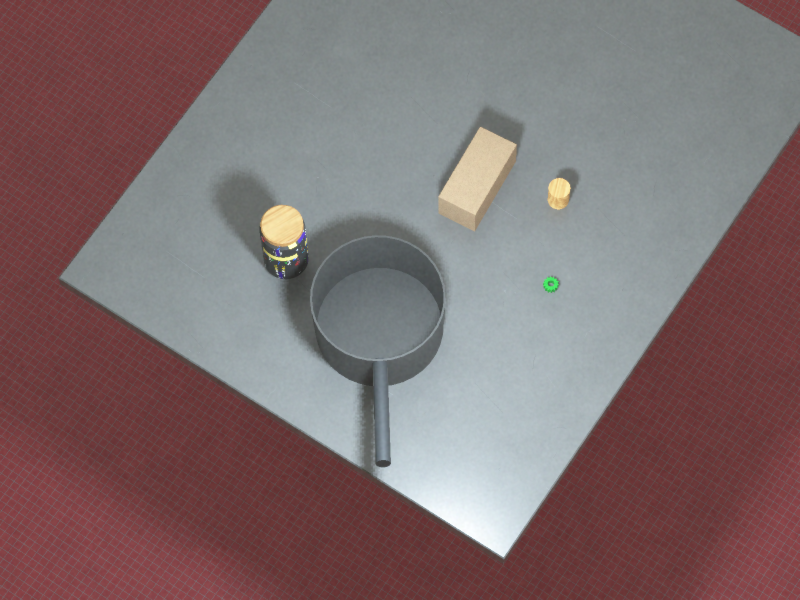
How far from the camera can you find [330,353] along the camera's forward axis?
14.047ft

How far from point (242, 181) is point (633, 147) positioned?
0.606 meters

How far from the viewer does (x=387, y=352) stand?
14.257 ft

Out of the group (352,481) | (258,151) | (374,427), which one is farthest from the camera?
(352,481)

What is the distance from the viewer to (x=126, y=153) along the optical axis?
530.0 cm

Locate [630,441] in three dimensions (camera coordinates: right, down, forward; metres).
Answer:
(0.405, 0.248, 5.078)

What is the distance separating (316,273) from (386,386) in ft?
0.681

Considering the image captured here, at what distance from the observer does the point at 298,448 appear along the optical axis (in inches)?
200.05

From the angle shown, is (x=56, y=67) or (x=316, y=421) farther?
(x=56, y=67)

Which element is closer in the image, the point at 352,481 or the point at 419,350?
the point at 419,350

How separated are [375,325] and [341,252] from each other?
0.437 ft

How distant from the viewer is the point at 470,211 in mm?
4365

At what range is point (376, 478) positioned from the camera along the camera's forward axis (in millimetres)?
4277

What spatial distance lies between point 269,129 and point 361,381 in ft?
1.467

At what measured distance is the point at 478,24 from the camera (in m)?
4.555

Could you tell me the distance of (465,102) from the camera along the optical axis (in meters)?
4.505

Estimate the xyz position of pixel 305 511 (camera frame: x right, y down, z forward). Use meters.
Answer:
(-0.165, 0.368, 5.038)

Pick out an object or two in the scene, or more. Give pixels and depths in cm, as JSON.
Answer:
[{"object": "pot", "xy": [378, 318], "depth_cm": 436.6}, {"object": "cylinder", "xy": [558, 193], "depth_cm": 439.7}]
